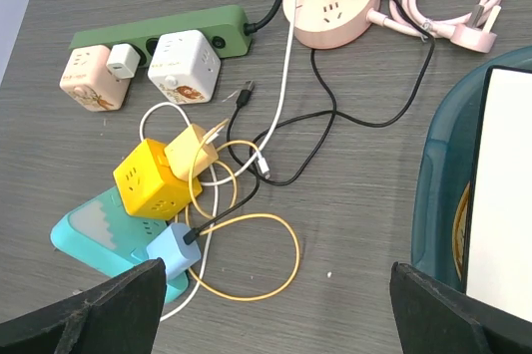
If a crop mistakenly cut the pale yellow plug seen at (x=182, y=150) out of the photo, which half was removed, left or right?
A) right
B) left
Answer: B) left
Would the left arm have the shorter reach to the yellow socket cube seen at (x=153, y=194), if arms stood at the photo's left and right edges?
A) no
B) yes
Answer: B) yes
After a left-right mirror of this image, would the pale yellow plug sit in the left or right half?
A) right
B) left
Answer: A) right
